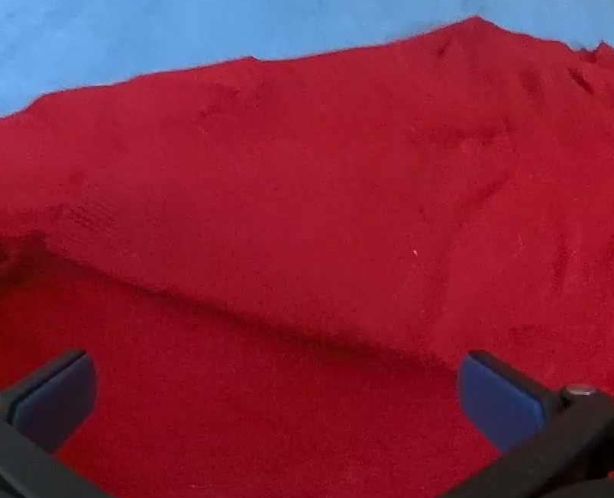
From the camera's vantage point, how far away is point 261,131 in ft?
0.88

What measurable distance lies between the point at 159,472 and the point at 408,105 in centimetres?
20.8

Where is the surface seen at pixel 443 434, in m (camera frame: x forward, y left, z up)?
(0.182, -0.046, -0.063)

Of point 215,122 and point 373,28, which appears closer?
point 215,122

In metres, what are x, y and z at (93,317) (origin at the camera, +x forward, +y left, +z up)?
(0.214, 0.084, -0.028)

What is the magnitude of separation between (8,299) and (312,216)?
5.31 inches

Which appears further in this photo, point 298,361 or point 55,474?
point 298,361

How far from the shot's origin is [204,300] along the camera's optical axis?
21.3cm

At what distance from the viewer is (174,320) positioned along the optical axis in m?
0.21

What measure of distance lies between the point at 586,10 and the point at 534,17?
0.162 ft

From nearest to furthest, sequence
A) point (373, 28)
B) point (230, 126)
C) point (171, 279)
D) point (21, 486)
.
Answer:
point (21, 486) < point (171, 279) < point (230, 126) < point (373, 28)

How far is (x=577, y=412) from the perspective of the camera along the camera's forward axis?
3.30 inches

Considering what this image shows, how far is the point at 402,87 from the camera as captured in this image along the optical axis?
292mm

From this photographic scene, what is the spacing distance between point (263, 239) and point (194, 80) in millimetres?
124

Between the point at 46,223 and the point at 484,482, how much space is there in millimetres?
225

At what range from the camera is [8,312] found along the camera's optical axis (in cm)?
21.5

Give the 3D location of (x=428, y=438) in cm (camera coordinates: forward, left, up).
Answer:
(18.2, -4.1, -6.4)

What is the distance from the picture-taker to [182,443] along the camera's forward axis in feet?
0.60

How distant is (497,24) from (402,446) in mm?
279

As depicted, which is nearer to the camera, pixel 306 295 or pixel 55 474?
pixel 55 474

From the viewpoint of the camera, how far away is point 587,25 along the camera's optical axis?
0.33m

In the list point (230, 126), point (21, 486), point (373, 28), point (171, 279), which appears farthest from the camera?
point (373, 28)

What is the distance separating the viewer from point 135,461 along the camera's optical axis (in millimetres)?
178
